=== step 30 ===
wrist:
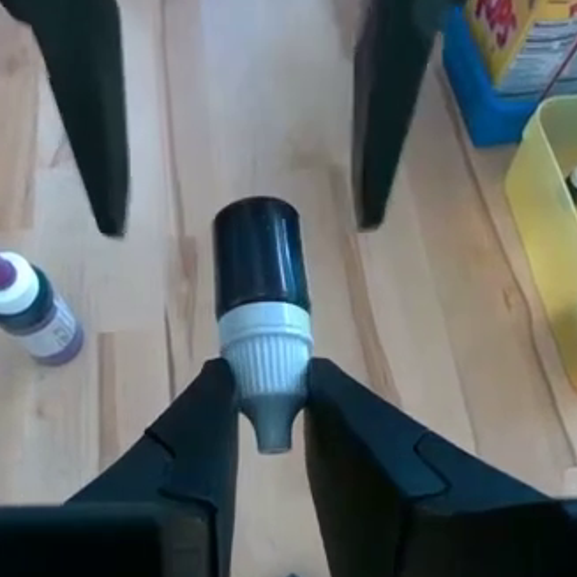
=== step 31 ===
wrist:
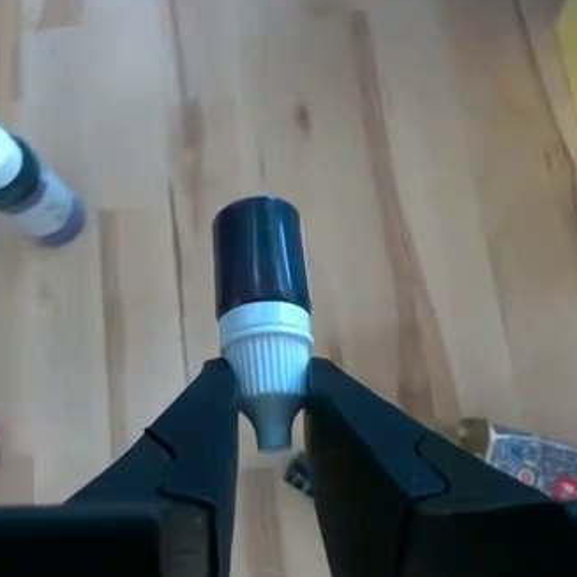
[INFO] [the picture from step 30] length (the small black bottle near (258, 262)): 5.1 centimetres
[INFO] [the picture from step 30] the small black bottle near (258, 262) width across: 1.7 centimetres
